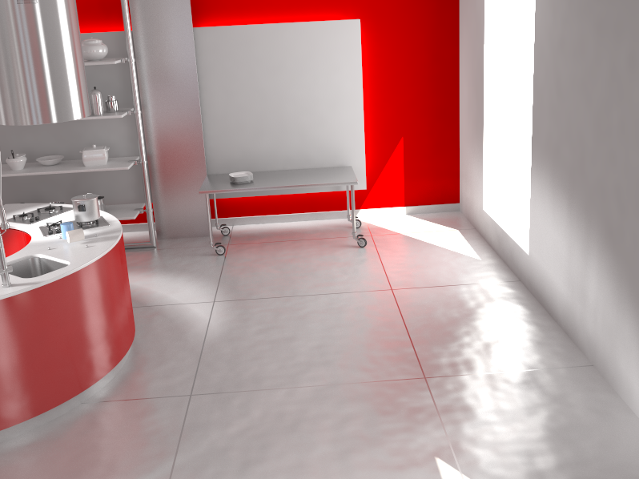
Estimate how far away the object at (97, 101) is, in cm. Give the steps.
Edge pixels: (94, 86), (98, 116)
Real size ≈ 28.9 cm
Size in pixels = √((98 - 94)² + (116 - 86)²) = 30 px
Focal length ≈ 710 px
Distance = focal length · real size / size in pixels = 710 · 28.9 / 30 = 684.0 cm
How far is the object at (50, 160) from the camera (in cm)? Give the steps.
Edge pixels: (36, 161), (63, 159)
Real size ≈ 27.3 cm
Size in pixels = √((63 - 36)² + (161 - 159)²) = 27 px
Distance = focal length · real size / size in pixels = 710 · 27.3 / 27 = 717.9 cm
